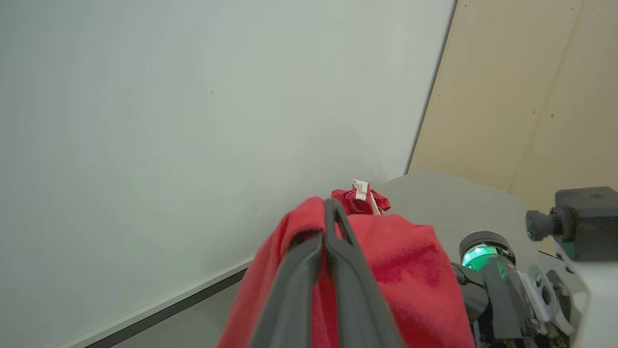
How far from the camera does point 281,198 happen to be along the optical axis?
0.894 meters

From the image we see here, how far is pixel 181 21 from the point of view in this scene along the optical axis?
0.511 metres

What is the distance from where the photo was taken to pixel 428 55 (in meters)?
1.340

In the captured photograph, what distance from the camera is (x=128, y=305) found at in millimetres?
598

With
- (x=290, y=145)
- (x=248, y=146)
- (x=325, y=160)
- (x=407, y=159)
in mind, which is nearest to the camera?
(x=248, y=146)

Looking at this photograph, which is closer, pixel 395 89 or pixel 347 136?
pixel 347 136

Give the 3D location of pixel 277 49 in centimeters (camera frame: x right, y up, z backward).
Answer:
(-8.2, 33.1, -69.3)

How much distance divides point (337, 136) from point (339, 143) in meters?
0.035

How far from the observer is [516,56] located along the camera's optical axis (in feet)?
3.819

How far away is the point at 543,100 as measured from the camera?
1135 mm

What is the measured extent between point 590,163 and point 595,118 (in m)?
0.201

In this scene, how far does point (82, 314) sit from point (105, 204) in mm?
259

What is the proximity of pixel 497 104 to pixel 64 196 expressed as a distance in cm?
165.6

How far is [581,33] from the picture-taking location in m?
1.009

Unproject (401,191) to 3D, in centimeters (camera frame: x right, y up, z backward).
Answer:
(30.4, -5.7, -82.0)

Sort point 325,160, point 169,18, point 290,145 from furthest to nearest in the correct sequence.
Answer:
1. point 325,160
2. point 290,145
3. point 169,18

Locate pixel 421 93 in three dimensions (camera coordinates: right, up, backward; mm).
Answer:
(640, 457, -1438)

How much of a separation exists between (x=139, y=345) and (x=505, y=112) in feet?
5.633

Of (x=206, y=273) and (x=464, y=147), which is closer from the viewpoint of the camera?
(x=206, y=273)

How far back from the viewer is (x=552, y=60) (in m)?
1.086

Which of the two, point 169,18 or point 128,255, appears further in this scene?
point 128,255

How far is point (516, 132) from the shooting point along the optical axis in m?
1.224

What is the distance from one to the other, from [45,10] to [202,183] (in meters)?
0.409
